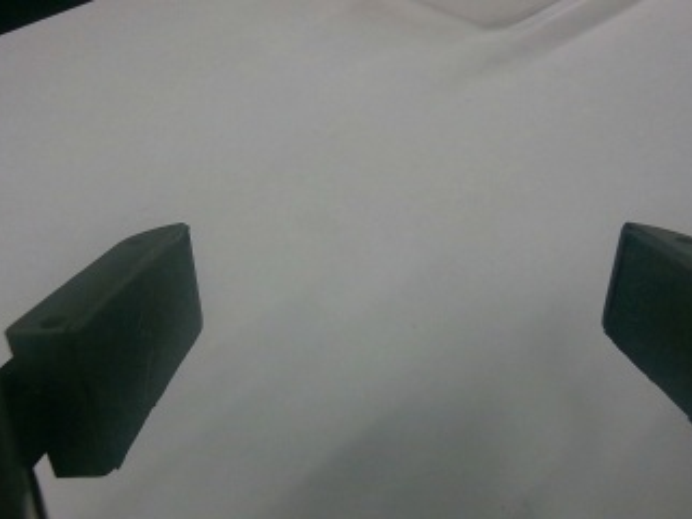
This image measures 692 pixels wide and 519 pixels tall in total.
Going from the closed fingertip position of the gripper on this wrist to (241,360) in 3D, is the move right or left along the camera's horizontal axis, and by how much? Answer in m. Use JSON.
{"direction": "left", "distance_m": 0.043}

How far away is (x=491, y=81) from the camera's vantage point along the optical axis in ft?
0.731

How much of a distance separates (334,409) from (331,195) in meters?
0.088

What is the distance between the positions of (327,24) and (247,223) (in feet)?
0.569

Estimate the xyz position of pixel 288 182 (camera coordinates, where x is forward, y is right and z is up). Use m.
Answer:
(0.198, -0.024, 0.032)

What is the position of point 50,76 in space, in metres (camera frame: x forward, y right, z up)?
(0.308, -0.188, 0.117)

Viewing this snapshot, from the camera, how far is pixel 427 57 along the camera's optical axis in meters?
0.247

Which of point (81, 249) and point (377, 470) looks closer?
point (377, 470)

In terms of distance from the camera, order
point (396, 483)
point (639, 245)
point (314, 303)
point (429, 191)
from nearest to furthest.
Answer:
point (639, 245)
point (396, 483)
point (314, 303)
point (429, 191)

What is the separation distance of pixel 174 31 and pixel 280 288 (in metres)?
0.251

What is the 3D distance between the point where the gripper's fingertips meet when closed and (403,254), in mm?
56

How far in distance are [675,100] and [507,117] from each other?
7.0 centimetres

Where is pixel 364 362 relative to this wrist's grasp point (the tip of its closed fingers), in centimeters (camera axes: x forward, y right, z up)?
(3.2, -0.5, -3.5)

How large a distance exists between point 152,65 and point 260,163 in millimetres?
141

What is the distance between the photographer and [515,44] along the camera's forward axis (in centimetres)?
24.1

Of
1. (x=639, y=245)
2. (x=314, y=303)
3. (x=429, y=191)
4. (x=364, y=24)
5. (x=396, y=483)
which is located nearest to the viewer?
(x=639, y=245)

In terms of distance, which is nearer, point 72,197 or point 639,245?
point 639,245

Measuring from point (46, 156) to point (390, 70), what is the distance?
0.594ft

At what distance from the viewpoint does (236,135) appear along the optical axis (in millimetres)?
229

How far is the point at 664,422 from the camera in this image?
0.371ft

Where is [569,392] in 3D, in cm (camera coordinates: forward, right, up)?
(12.2, 6.0, -3.6)

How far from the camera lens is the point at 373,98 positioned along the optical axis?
23.0cm

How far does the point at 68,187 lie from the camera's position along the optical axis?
22.3 cm

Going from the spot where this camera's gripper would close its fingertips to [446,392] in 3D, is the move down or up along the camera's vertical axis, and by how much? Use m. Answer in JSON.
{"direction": "down", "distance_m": 0.041}

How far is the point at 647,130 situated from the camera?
0.182 metres

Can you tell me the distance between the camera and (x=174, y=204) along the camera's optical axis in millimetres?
201

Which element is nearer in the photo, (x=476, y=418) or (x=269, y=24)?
(x=476, y=418)
